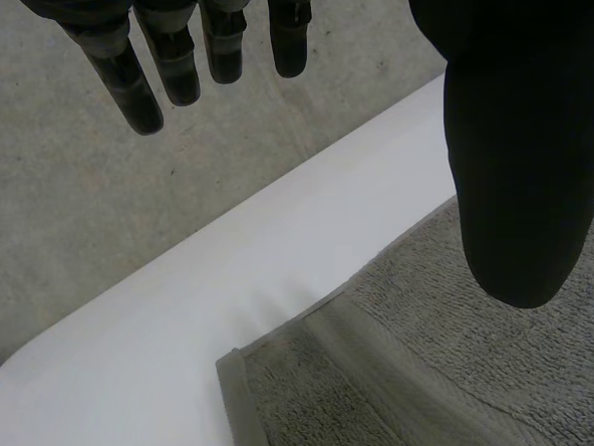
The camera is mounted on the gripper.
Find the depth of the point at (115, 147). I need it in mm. 578
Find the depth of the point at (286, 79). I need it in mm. 656
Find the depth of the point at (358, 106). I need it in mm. 720
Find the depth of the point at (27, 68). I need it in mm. 520
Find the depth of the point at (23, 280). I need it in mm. 566
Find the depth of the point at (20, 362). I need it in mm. 526
